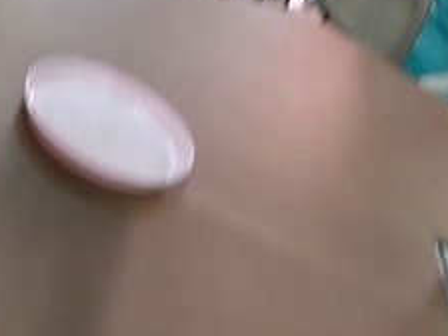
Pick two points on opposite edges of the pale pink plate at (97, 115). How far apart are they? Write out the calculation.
Real size ≈ 18.9 cm
Edge pixels: (24, 84), (190, 167)
Apparent size = √((190 - 24)² + (167 - 84)²) = 186 px
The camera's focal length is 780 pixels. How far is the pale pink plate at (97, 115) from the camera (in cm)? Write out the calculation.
Distance = focal length × real size / apparent size = 780 × 18.9 / 186 = 79.3 cm
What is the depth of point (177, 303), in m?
0.689
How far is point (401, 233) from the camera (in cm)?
106.3
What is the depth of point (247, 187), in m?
0.909
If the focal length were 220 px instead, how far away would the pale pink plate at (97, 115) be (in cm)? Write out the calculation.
Distance = focal length × real size / apparent size = 220 × 18.9 / 186 = 22.4 cm
